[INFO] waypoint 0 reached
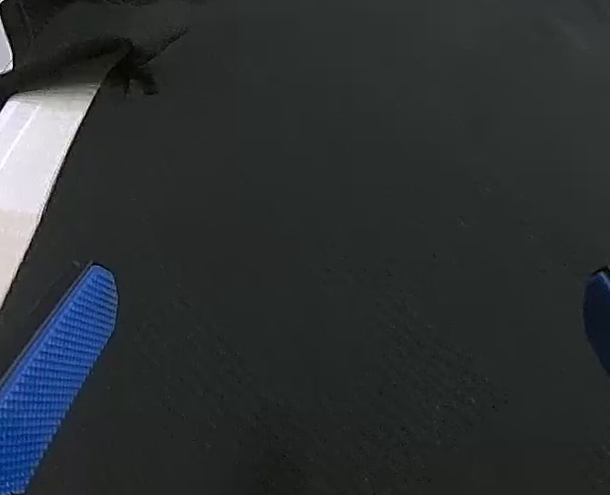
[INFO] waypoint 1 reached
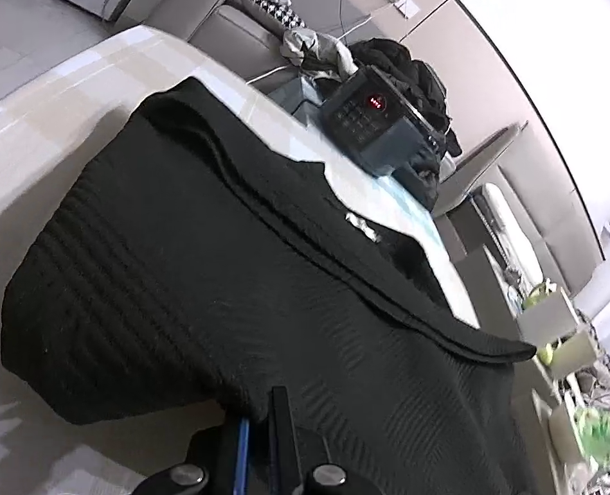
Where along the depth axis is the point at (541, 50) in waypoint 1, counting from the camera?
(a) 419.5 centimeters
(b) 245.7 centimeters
b
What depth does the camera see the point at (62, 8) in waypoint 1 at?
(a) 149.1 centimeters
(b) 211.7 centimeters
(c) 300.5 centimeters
a
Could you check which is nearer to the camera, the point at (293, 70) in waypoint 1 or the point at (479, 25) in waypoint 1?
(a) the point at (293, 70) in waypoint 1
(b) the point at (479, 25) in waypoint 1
a
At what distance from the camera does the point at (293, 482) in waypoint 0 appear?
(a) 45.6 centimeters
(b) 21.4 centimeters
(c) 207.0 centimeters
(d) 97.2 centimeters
b
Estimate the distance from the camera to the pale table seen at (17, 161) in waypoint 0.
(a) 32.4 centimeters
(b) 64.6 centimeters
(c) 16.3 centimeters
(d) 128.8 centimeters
a
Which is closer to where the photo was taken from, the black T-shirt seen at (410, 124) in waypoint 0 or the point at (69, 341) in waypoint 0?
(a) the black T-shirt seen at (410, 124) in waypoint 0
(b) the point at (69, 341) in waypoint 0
b
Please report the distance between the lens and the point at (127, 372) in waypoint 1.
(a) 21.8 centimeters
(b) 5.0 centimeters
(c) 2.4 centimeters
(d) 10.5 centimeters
d
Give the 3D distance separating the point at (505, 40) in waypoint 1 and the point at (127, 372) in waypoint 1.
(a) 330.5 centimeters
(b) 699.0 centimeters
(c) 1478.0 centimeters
a
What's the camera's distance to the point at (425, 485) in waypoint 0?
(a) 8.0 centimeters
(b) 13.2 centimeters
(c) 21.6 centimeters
c
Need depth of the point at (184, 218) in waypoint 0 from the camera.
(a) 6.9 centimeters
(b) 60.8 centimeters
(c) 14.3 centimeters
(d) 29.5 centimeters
d
